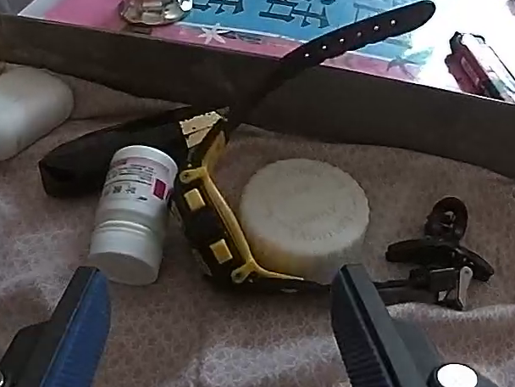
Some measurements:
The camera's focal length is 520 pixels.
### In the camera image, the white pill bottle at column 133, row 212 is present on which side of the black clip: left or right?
left

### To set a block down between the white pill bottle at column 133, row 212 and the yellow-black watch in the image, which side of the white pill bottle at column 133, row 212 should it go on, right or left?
right

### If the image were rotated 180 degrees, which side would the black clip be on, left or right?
left

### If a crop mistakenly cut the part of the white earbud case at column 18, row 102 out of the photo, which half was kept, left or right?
right

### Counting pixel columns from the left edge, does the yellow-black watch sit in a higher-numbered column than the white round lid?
no

